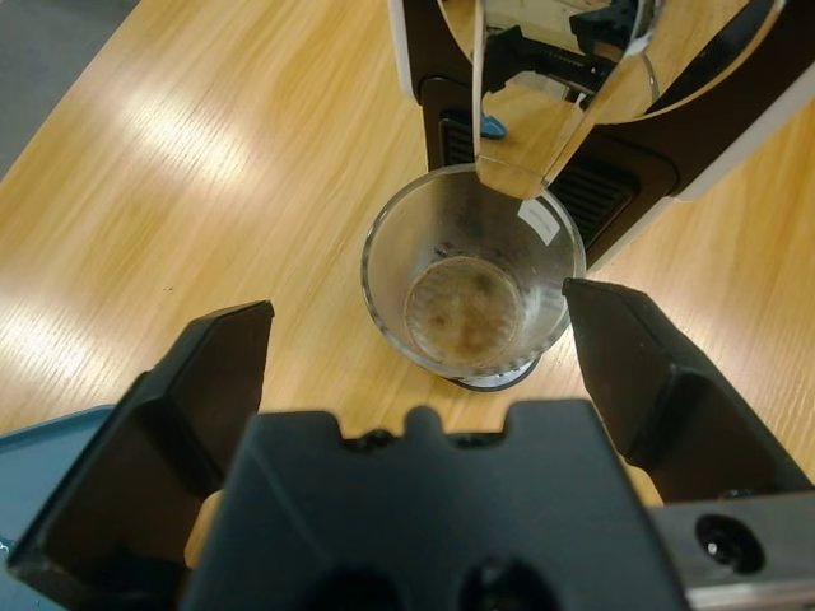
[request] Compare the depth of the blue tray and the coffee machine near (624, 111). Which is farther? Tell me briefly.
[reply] The blue tray, by depth.
